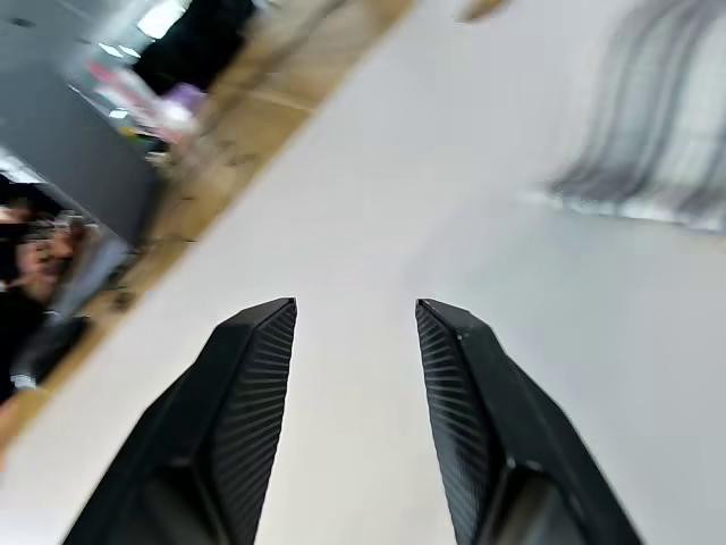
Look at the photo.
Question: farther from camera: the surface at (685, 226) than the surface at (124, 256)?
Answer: No

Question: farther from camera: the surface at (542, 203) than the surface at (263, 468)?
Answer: Yes

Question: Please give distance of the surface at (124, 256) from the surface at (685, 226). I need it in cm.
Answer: 56.0 cm

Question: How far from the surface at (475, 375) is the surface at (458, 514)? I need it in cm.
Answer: 2.9 cm

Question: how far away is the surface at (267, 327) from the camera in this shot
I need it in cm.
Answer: 7.6 cm

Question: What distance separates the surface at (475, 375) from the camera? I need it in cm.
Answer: 6.1 cm

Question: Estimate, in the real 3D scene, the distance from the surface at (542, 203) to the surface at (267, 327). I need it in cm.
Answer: 12.1 cm

